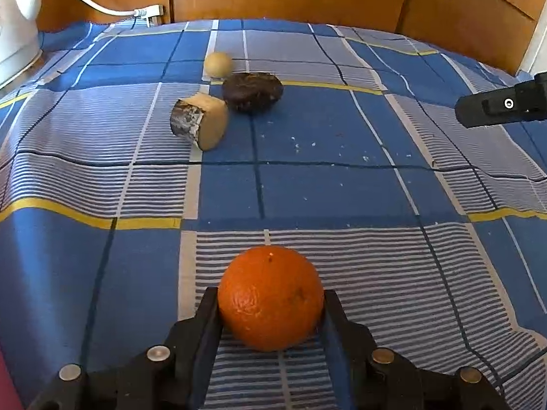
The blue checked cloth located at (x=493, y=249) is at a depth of 15.6 centimeters.
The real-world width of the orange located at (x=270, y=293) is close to 3.6 centimeters.
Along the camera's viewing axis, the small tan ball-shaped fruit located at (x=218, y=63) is 23.8 centimeters out.
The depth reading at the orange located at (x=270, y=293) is 9.3 centimeters.
